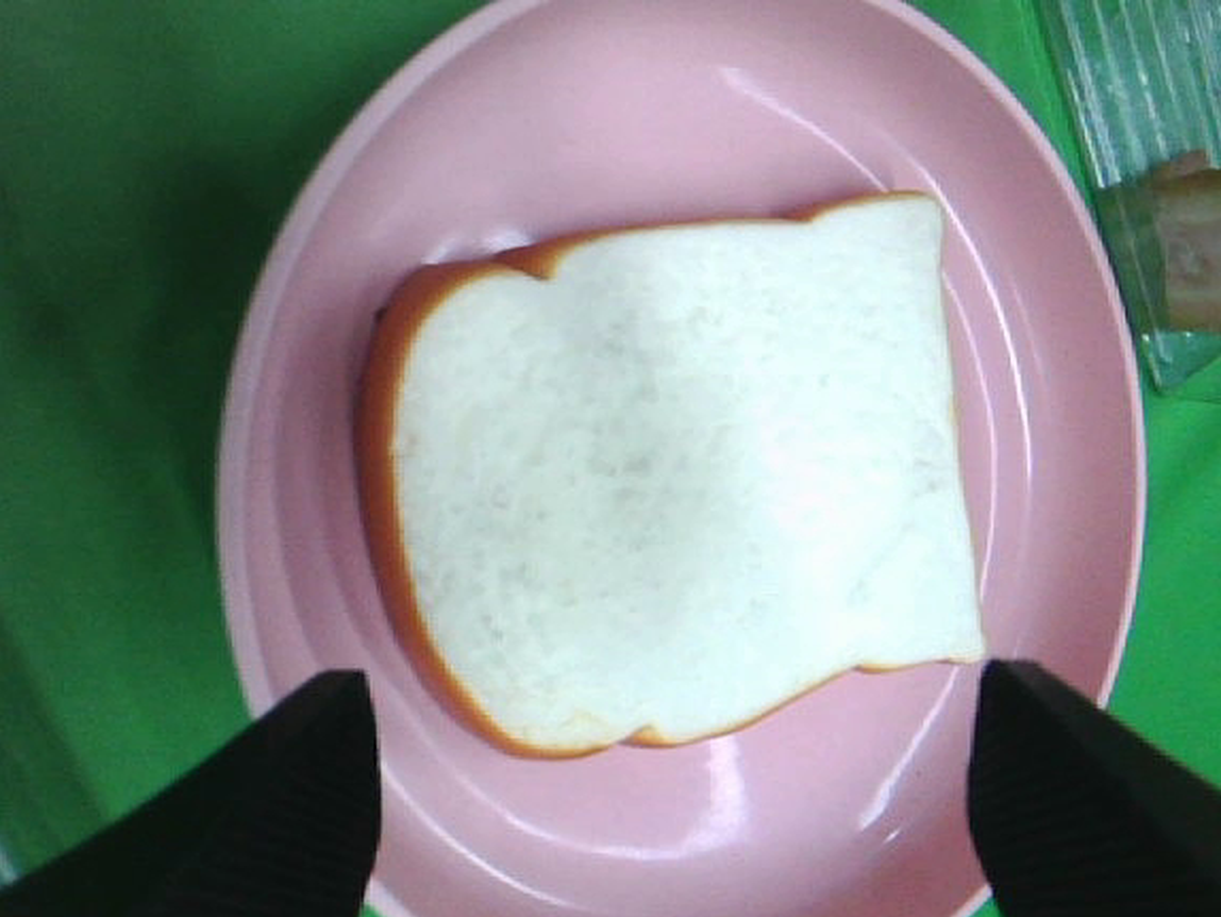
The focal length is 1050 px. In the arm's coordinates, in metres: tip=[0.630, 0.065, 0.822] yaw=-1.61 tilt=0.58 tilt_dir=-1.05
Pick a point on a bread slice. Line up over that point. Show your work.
Bread slice: at (677, 471)
Going straight down, the gripper lands at: (464, 617)
Offset right in the image ≈ 0.042 m
Offset up in the image ≈ 0.025 m
Image right, in the arm's axes = (cos(yaw), sin(yaw)) = (cos(-1.61), sin(-1.61)) = (-0.039, -0.999)
Image up, in the arm's axes = (-sin(yaw), cos(yaw)) = (0.999, -0.039)
Move = offset right × image right + offset up × image up = 0.042 × (-0.039, -0.999) + 0.025 × (0.999, -0.039) = (0.023, -0.043) m
Goal = tip + move = (0.630, 0.065) + (0.023, -0.043) = (0.653, 0.022) m
Length of the move = √(0.023² + (-0.043)²) = 0.049 m
Lined up already (within 0.02 m)? 0.049 ≥ 0.02, so no
